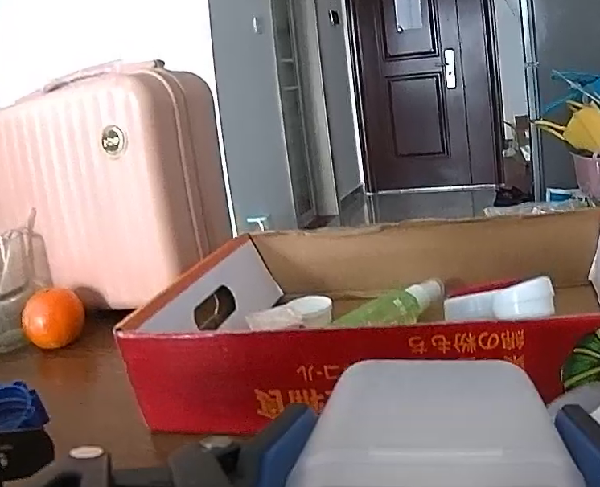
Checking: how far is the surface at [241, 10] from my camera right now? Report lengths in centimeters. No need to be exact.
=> 309
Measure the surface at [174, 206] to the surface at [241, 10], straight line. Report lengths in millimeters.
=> 2814
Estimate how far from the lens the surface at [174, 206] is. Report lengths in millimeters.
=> 563
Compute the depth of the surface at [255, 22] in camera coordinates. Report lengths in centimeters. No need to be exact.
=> 325
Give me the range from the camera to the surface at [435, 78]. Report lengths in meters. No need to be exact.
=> 4.57
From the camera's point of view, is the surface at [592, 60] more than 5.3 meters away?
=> Nope.
